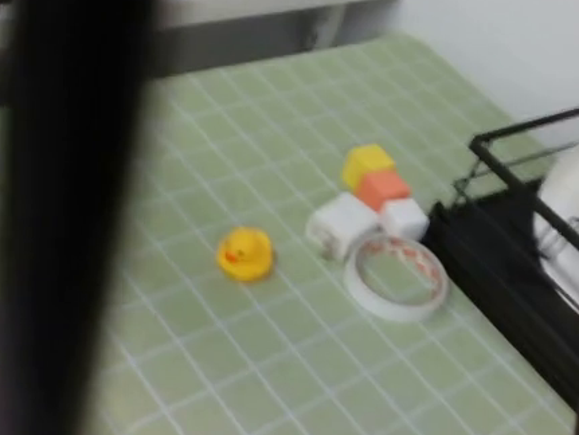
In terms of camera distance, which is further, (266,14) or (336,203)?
(266,14)

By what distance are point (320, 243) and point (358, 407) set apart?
0.160 meters

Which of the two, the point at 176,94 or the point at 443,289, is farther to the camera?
the point at 176,94

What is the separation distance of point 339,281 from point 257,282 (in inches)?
2.82

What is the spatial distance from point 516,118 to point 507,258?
27.1 centimetres

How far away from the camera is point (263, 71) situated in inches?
33.89

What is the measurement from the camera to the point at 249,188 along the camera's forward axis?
0.743m

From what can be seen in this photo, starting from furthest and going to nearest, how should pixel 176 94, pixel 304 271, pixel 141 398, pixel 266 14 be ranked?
pixel 266 14
pixel 176 94
pixel 304 271
pixel 141 398

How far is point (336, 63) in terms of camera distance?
0.896 m

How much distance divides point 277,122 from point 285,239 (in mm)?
151

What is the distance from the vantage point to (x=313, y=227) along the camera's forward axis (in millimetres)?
725

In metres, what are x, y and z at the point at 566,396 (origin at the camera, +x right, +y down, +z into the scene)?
(0.226, 0.147, 0.660)

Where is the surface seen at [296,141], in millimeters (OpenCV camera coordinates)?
(7, -74, 798)

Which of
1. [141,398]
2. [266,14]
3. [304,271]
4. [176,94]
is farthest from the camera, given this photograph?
[266,14]

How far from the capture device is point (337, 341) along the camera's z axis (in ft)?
2.135

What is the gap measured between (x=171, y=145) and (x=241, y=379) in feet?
0.824

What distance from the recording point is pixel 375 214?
0.726 metres

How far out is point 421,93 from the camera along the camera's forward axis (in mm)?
892

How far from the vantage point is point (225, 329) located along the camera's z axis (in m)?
0.638

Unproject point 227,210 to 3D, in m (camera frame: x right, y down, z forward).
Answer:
(-0.055, -0.007, 0.720)

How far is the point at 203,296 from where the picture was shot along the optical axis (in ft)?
2.148

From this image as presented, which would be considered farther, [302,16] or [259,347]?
[302,16]

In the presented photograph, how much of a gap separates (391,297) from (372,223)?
0.072 metres
